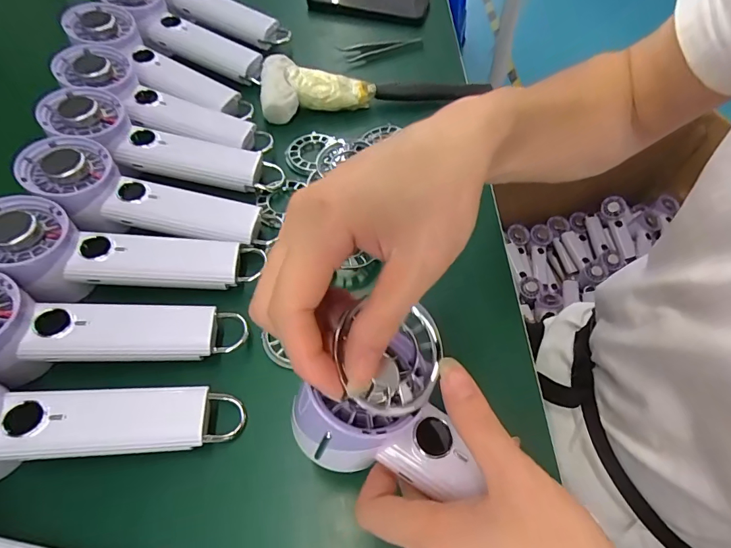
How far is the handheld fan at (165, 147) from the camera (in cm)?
38.6
